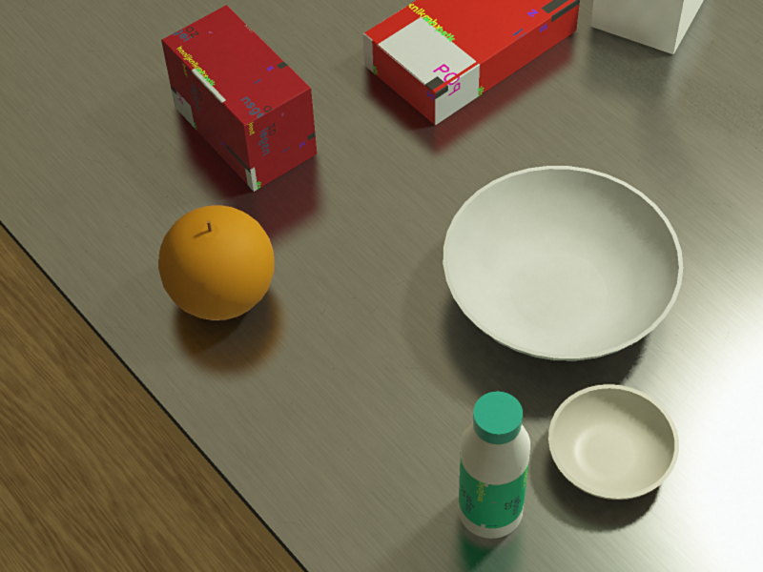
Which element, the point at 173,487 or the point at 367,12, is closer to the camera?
the point at 367,12

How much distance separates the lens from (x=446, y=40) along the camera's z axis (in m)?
1.220

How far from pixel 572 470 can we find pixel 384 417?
138 millimetres

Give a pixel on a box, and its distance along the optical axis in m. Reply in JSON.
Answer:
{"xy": [240, 96], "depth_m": 1.136}

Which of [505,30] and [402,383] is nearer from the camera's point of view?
[402,383]

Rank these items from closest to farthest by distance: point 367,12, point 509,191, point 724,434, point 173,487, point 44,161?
point 724,434 < point 509,191 < point 44,161 < point 367,12 < point 173,487

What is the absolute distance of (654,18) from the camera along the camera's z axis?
1234 mm

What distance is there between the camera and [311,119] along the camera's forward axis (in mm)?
1168

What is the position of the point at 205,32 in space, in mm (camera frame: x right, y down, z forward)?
(-138, -198, 1176)

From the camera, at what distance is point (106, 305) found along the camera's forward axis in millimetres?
1124

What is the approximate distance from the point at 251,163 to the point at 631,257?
0.980 ft

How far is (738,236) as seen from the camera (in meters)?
1.147

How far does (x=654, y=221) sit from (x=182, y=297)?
35.0 cm

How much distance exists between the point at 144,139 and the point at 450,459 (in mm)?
382

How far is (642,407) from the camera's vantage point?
1.044 m

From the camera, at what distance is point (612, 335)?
1.083 metres

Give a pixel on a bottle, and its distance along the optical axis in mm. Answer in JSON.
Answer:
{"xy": [493, 467], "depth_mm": 930}

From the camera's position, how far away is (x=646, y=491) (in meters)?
0.998

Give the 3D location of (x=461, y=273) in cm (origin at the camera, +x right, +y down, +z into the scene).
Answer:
(5.8, -0.9, 110.0)
